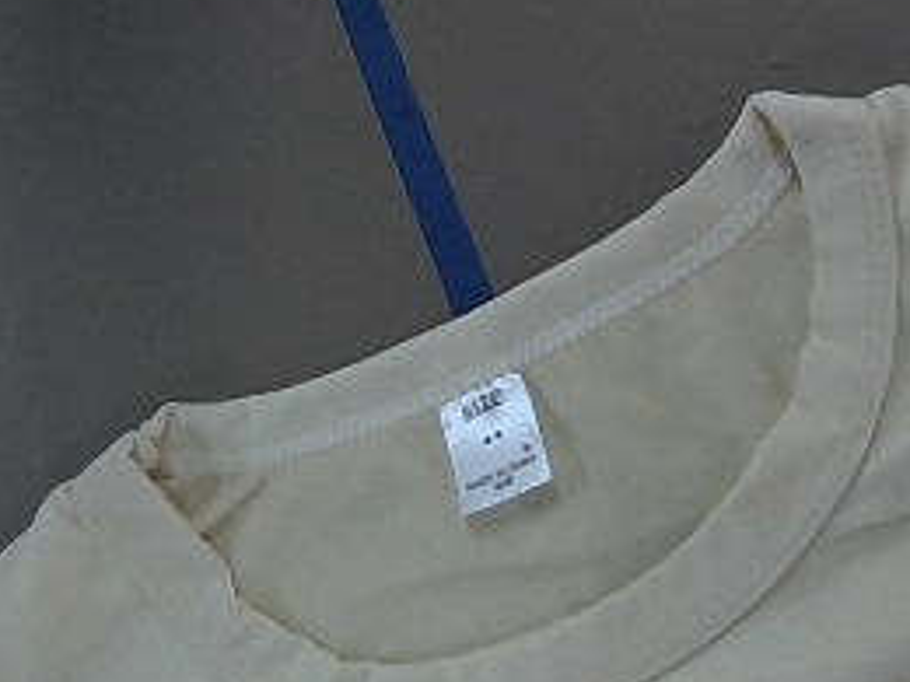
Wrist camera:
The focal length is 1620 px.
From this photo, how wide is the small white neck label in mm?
20

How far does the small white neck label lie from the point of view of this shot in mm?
331

